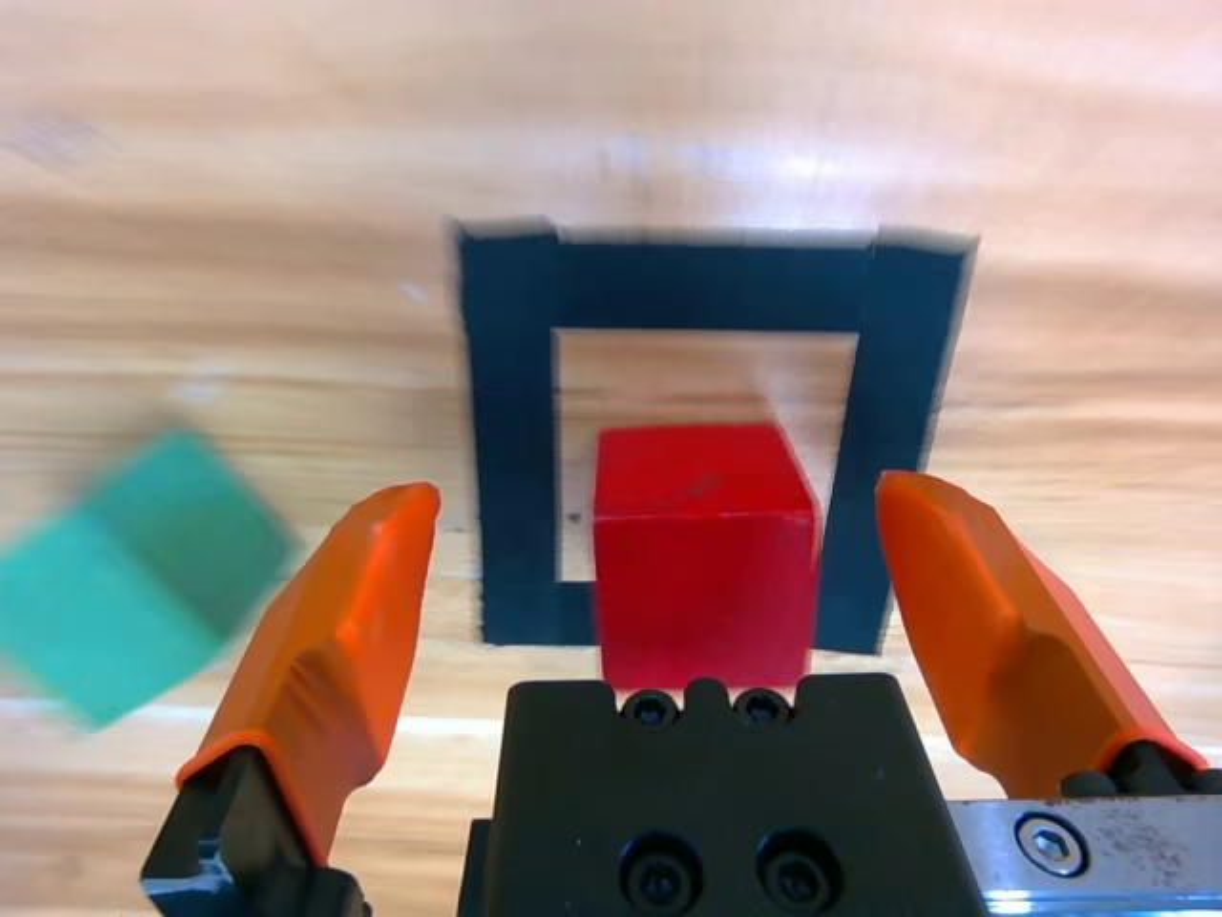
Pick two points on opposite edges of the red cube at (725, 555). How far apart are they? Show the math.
Physical size ≈ 3.8 cm
Opposite edges: (594, 555), (818, 555)
Size in the image = 818 - 594 = 224 px
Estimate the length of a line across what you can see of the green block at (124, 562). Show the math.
Physical size ≈ 3.8 cm
Opposite edges: (80, 506), (203, 664)
Size in the image = sqrt((203 - 80)^2 + (664 - 506)^2) = 200 px
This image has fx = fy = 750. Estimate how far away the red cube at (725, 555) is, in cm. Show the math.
Distance from the camera = focal length * physical size / size in the image = 750 * 3.8 / 224 = 12.7 cm
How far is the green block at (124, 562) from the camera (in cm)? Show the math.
Distance from the camera = focal length * physical size / size in the image = 750 * 3.8 / 200 = 14.2 cm
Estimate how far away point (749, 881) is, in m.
0.06
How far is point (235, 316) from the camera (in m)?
0.16
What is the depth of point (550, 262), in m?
0.15
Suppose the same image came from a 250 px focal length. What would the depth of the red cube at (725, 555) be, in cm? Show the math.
Distance from the camera = focal length * physical size / size in the image = 250 * 3.8 / 224 = 4.2 cm
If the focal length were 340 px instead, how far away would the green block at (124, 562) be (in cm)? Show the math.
Distance from the camera = focal length * physical size / size in the image = 340 * 3.8 / 200 = 6.5 cm
